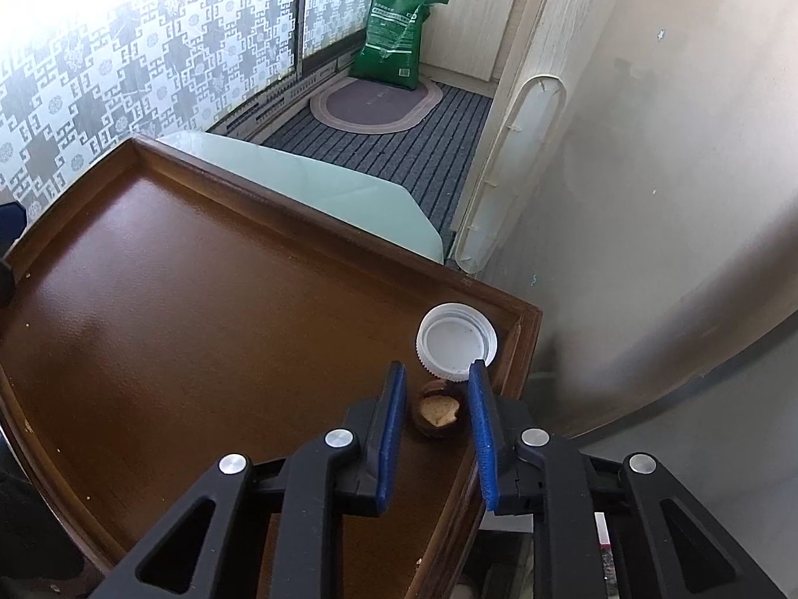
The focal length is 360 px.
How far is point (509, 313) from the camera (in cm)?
14.2
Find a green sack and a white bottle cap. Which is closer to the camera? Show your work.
Green sack: pixel (394, 38), depth: about 105.7 cm
White bottle cap: pixel (457, 342), depth: about 13.1 cm
Comparison: 13.1 < 105.7
Answer: white bottle cap
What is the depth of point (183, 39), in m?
0.43
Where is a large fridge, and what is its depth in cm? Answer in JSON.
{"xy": [699, 176], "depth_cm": 7.8}
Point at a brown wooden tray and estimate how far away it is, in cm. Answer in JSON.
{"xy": [178, 293], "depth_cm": 12.6}
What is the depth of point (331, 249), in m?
0.15
